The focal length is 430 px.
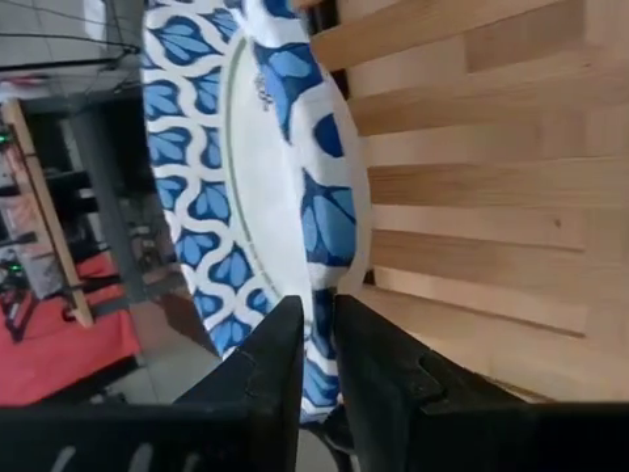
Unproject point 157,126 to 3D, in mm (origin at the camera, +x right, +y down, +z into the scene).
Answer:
(-83, -58, 219)

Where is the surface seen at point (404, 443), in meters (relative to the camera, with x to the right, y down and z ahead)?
(0.014, 0.032, 0.066)

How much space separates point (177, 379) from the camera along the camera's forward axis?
13.570 feet

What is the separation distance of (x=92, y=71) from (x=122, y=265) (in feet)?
4.270

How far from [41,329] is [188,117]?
4.981 m

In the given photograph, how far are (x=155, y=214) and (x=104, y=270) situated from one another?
54.9 centimetres

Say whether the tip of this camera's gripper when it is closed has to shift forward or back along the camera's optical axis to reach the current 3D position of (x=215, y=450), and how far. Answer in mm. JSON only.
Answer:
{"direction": "back", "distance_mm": 75}

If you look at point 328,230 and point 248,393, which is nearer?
point 248,393

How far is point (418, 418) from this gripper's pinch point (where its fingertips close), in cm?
5.2

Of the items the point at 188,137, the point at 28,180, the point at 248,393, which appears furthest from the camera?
the point at 28,180

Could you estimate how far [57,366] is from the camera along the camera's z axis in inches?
172.69

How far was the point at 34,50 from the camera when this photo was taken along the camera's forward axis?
250.0 centimetres

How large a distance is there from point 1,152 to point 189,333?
6.239ft

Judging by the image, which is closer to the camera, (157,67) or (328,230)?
(328,230)

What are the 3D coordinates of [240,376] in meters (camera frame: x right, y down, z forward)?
(-0.011, 0.021, 0.062)

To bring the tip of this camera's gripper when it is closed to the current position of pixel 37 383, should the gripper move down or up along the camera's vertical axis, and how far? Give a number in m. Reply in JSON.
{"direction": "down", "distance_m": 1.543}

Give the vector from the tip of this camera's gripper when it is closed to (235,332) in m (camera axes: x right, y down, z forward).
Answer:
(-0.044, 0.029, 0.106)

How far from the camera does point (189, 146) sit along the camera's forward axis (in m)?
0.225

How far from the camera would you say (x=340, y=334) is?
97 millimetres

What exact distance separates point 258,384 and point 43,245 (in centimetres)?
260.0

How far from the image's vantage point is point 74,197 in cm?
236.1

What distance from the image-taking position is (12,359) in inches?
161.00

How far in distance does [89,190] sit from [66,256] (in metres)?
0.417

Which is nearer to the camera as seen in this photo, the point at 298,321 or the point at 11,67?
the point at 298,321

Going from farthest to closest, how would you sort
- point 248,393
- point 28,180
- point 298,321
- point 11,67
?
point 11,67 → point 28,180 → point 298,321 → point 248,393

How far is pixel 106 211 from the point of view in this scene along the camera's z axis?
2293 millimetres

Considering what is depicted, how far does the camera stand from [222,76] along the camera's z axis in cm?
20.0
